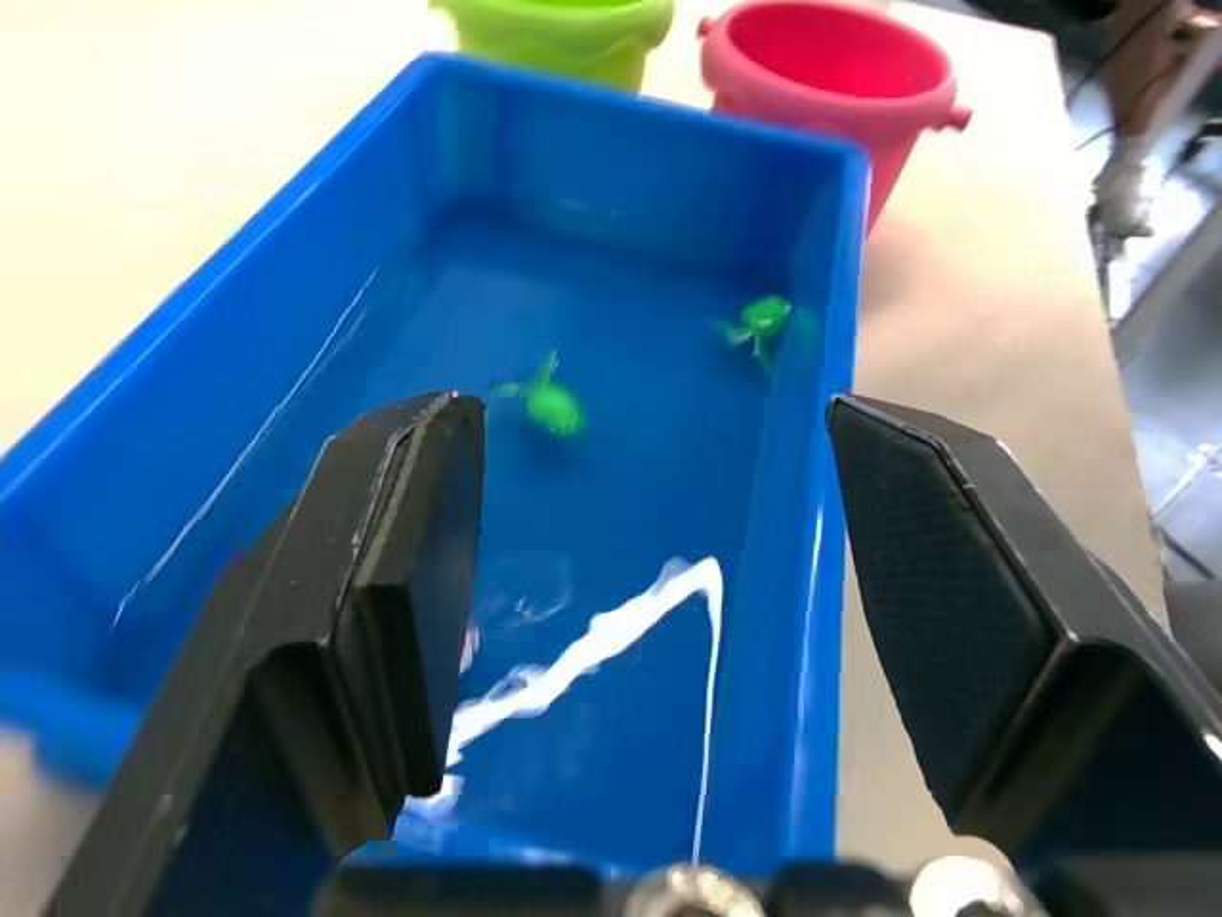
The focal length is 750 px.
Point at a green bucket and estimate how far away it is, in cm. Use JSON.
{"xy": [583, 39], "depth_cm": 33.3}
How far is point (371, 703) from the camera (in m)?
0.059
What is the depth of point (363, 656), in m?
0.058
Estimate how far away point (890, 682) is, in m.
0.080
